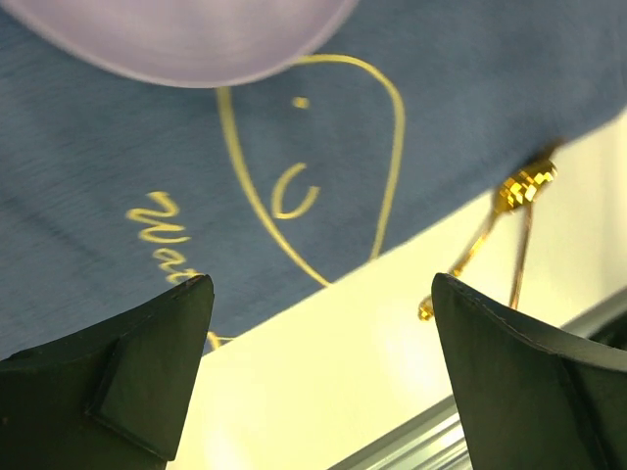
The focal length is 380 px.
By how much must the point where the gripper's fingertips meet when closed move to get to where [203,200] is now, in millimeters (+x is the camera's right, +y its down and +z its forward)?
(-72, -41, 86)

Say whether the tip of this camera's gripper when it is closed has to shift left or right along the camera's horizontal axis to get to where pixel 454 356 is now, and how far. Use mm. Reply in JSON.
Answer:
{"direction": "right", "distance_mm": 44}

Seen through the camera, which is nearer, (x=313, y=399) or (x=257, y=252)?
(x=257, y=252)

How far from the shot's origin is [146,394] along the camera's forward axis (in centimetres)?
9.5

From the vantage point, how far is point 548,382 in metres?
0.073

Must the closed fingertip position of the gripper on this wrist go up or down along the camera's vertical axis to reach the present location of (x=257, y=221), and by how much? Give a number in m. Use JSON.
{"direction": "up", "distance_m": 0.028}

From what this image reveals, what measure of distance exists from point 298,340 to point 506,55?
0.263 metres

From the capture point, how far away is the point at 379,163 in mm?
269

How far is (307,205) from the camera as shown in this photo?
26.1cm

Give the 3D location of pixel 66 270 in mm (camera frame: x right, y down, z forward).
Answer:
(-147, 20, 220)

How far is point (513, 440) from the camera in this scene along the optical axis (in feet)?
0.283

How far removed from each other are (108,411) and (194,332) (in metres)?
0.051

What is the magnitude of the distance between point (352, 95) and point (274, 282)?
137mm

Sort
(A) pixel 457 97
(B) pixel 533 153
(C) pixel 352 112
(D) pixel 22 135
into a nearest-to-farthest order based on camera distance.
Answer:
1. (D) pixel 22 135
2. (C) pixel 352 112
3. (A) pixel 457 97
4. (B) pixel 533 153

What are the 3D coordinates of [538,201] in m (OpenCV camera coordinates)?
(0.198, -0.031, 0.342)

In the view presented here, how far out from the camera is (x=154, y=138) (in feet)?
0.700

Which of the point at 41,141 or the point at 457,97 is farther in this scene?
the point at 457,97

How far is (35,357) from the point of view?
7.2 centimetres

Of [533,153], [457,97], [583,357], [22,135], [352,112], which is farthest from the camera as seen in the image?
[533,153]

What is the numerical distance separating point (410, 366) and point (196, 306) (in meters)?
0.275

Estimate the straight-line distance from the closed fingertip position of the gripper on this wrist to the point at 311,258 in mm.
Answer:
127

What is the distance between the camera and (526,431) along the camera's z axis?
0.264 ft

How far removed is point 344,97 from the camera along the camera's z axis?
24.4cm

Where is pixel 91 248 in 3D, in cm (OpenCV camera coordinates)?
(-13.2, 0.7, 22.1)

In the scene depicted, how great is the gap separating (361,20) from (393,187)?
0.367 ft

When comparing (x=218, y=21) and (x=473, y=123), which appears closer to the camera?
(x=218, y=21)

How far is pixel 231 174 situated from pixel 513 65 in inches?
8.76
